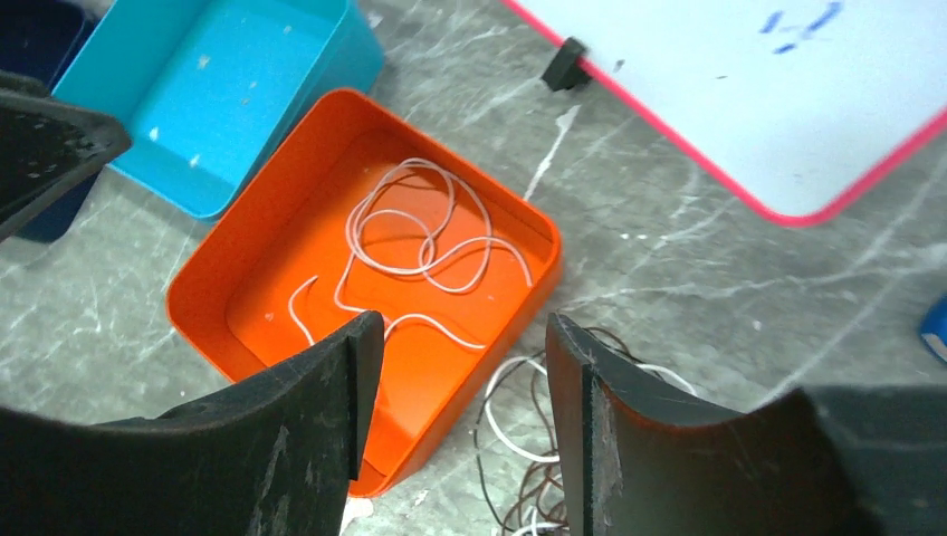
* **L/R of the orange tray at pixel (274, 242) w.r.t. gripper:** left
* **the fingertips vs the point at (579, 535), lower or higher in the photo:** higher
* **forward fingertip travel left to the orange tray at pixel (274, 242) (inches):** 6.2
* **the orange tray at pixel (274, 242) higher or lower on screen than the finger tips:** higher
